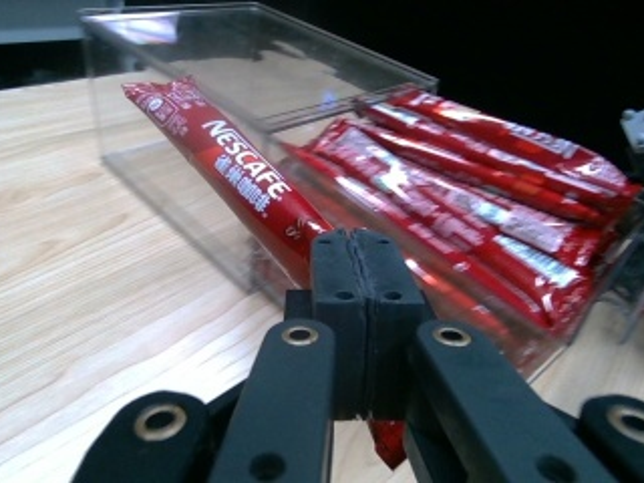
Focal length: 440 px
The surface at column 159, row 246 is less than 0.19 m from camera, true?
no
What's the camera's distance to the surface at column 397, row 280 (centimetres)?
8.7 cm
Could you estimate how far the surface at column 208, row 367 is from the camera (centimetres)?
22.4 cm
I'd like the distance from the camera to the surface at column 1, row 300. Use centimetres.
22.9 cm
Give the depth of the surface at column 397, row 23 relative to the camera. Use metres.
0.536 m
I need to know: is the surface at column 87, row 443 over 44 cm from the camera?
no
